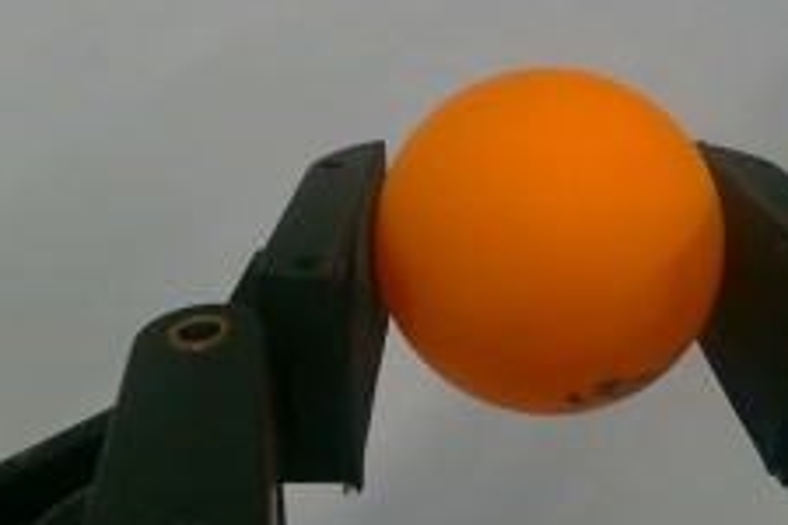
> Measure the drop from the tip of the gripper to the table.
0.108 m
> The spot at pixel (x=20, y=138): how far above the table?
0.000 m
